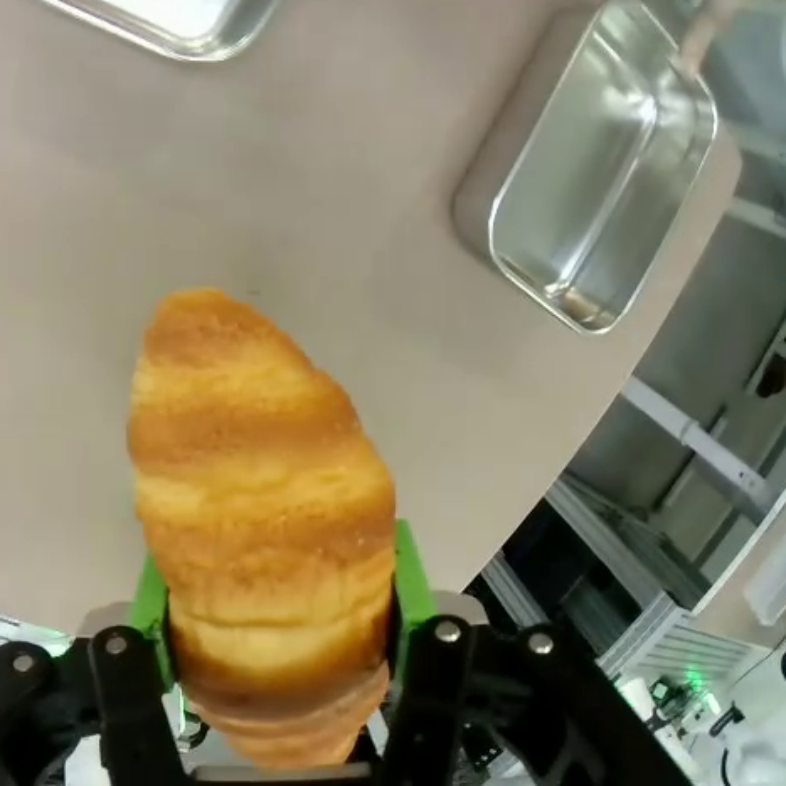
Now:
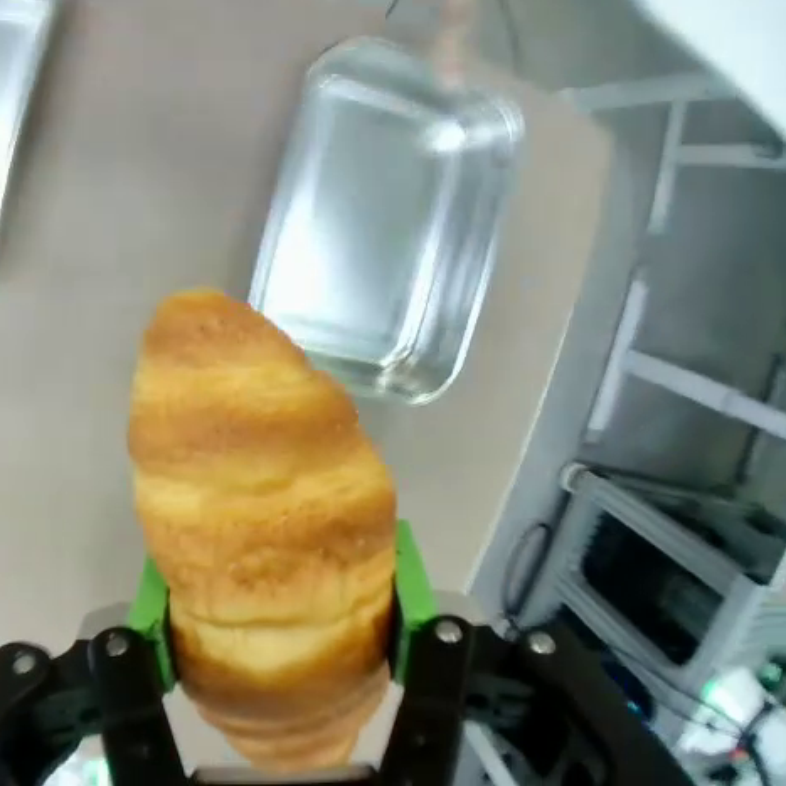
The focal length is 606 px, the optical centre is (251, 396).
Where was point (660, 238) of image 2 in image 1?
hidden
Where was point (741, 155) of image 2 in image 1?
[759, 218]
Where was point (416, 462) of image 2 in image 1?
[528, 397]
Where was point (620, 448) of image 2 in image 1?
hidden
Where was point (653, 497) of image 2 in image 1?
[591, 502]
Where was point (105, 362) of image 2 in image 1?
[295, 202]
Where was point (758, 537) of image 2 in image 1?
[669, 564]
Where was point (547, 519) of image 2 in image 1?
hidden
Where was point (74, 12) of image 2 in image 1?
out of view
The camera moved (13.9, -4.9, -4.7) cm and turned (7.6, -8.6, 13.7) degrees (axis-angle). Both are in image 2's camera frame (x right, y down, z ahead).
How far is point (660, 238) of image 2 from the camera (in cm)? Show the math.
In image 1: hidden, so can't triangulate
Estimated depth ≈ 130.0 cm
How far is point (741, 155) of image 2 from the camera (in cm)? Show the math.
In image 1: (759, 218)
Lens distortion: too large to triangulate
Estimated depth ≈ 100.4 cm
